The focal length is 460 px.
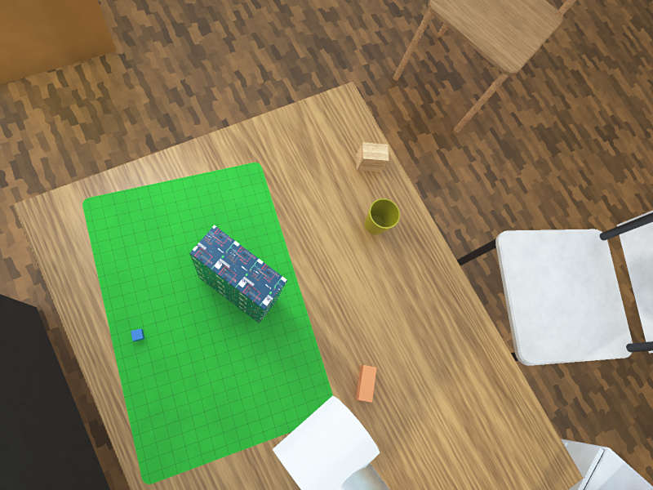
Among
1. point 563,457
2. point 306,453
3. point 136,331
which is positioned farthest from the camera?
point 563,457

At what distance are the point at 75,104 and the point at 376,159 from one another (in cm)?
142.7

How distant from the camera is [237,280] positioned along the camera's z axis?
2.667 ft

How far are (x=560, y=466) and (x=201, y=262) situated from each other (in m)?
0.91

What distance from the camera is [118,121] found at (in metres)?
1.89

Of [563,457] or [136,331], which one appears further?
[563,457]

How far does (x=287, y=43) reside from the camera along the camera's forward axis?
2.15 m

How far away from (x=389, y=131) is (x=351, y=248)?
1.18m

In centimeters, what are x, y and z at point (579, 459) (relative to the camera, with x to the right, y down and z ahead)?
(67.7, 57.4, 124.2)

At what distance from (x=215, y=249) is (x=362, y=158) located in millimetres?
451

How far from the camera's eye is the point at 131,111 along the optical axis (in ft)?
6.28

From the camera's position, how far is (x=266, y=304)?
811 millimetres

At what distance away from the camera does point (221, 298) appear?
1.00 m

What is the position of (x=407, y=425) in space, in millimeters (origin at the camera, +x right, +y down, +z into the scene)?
(176, 392, 1004)

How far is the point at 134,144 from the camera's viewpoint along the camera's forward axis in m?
1.88

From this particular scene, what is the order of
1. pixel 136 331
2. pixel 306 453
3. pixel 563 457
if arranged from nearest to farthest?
1. pixel 306 453
2. pixel 136 331
3. pixel 563 457

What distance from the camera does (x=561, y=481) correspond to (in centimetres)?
103.2

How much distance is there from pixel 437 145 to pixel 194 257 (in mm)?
1596

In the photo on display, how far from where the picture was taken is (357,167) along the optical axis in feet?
3.77

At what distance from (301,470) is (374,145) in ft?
2.60

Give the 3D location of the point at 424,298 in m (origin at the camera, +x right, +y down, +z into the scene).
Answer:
(0.232, 0.126, 1.092)

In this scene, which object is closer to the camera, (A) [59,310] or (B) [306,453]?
(B) [306,453]

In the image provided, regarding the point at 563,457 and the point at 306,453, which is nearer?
the point at 306,453
